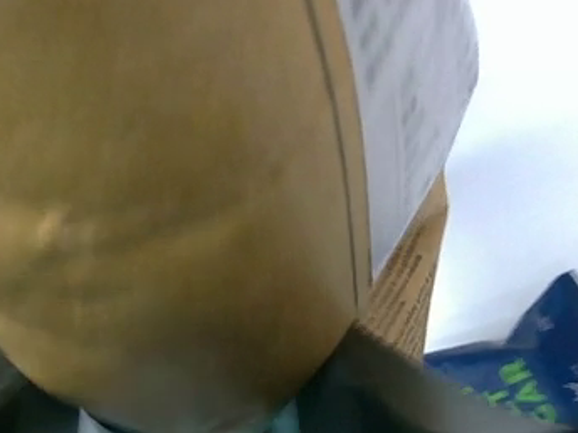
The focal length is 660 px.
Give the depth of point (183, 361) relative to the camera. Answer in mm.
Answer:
about 80 millimetres
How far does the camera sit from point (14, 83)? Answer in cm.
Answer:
about 5.6 centimetres
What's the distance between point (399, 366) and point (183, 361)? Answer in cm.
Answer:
about 3.1 centimetres
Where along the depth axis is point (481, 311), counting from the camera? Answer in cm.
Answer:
about 43.9 centimetres
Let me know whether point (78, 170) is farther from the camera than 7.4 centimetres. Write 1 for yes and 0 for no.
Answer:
0
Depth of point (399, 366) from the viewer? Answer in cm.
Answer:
about 9.3 centimetres
